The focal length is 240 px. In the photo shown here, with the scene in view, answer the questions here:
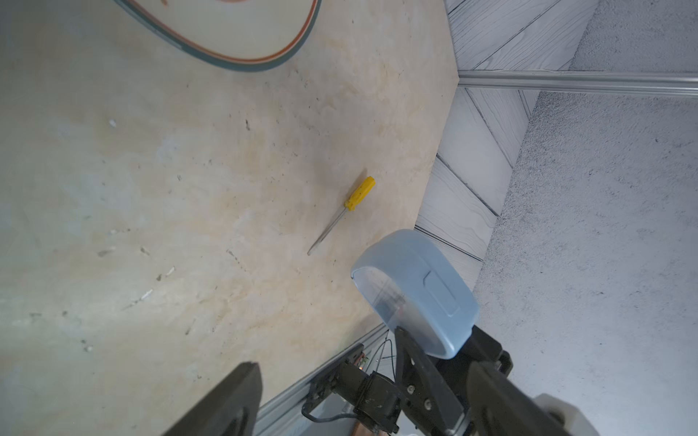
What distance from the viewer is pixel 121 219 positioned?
164 millimetres

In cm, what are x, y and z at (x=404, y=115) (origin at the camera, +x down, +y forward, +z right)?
(-21.4, 48.2, 9.3)

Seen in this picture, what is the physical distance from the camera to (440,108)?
0.65 m

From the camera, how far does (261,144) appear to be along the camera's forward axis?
0.24m

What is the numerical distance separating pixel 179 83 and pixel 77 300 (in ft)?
0.49

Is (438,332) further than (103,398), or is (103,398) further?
(103,398)

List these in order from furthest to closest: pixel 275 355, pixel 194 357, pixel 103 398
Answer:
pixel 275 355 > pixel 194 357 > pixel 103 398

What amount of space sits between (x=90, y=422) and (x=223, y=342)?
0.10 metres

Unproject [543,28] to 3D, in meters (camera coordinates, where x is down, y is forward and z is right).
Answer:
(-0.427, 0.549, 0.417)

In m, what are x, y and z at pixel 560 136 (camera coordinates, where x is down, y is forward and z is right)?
(-0.226, 0.622, 0.517)

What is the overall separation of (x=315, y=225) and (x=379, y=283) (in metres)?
0.18

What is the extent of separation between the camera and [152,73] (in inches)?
6.16

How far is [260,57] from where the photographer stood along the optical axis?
0.19 meters

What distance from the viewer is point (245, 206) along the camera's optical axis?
0.793ft

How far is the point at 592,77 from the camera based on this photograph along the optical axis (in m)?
0.56

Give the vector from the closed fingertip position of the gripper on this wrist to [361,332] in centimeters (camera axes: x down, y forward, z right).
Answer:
(20.0, 54.8, 1.1)

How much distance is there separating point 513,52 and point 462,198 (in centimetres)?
35.5

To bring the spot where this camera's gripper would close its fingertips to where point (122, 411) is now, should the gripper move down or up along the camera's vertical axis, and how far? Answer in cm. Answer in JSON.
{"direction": "down", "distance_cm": 8.7}

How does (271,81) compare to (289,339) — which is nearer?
(271,81)

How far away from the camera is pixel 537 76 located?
0.62 metres

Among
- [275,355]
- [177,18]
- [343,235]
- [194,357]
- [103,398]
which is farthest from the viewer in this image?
[343,235]

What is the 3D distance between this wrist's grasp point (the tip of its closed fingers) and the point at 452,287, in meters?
0.09

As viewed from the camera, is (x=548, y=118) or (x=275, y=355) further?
(x=548, y=118)

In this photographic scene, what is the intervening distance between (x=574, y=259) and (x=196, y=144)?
785mm

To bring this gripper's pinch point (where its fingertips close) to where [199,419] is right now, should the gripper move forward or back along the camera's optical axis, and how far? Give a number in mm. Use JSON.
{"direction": "back", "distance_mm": 31}

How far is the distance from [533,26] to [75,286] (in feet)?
2.70

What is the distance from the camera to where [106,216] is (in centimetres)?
15.8
